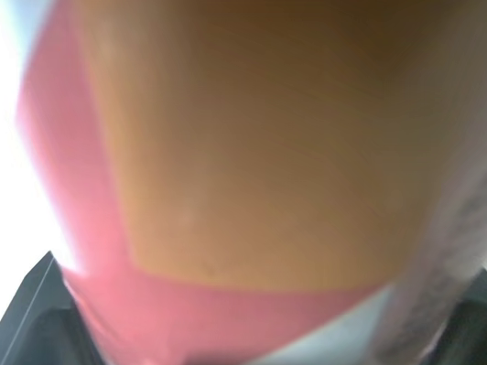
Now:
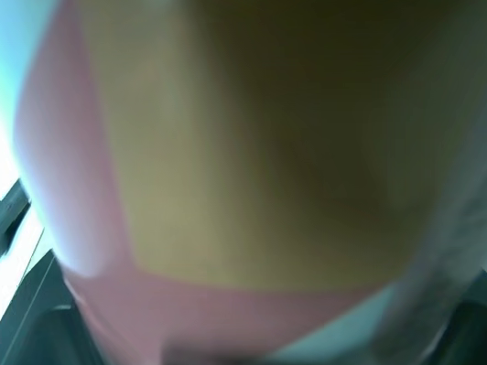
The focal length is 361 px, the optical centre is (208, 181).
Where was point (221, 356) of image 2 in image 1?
moved
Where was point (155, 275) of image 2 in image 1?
moved
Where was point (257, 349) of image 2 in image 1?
moved
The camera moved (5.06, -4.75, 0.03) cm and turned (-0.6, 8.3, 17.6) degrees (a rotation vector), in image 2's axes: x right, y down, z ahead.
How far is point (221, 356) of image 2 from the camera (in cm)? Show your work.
Same point in image 1: it moved, so can't triangulate
Depth by eye ≈ 5.6 cm
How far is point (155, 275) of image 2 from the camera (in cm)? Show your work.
Same point in image 1: it moved, so can't triangulate
Depth by eye ≈ 5.4 cm
